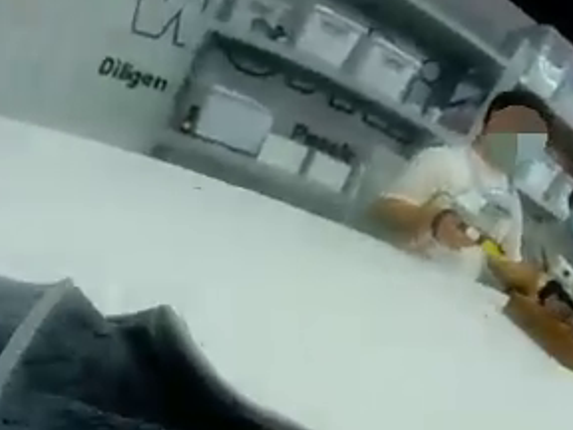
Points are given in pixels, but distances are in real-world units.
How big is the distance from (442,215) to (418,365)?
0.785 metres

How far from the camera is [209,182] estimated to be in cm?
89.6

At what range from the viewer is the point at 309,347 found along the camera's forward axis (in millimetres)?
342

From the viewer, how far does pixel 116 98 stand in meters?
2.395

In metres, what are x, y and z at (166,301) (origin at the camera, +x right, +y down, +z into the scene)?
(-0.099, 0.064, 0.327)

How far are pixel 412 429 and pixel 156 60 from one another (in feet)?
8.428

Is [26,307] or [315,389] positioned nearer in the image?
[26,307]

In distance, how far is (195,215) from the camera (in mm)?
600

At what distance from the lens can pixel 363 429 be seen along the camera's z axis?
0.826 ft

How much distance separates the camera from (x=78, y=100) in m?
2.338

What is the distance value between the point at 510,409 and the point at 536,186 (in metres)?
2.465

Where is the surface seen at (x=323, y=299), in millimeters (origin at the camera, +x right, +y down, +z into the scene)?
(42, 96, 469)

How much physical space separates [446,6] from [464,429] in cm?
291.5

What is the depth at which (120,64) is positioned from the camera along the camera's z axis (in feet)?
7.702

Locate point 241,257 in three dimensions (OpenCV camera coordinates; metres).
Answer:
(-0.054, 0.049, 0.503)

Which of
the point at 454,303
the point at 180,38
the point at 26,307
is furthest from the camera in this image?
the point at 180,38

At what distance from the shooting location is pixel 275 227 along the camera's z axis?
0.718 meters

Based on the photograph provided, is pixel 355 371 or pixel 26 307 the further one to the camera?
pixel 355 371

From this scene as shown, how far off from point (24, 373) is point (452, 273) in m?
1.092

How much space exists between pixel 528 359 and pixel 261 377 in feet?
1.746

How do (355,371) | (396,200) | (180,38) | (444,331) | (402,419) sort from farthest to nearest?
(180,38)
(396,200)
(444,331)
(355,371)
(402,419)

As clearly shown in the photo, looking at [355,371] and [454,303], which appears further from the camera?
[454,303]

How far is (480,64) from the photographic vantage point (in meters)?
2.320
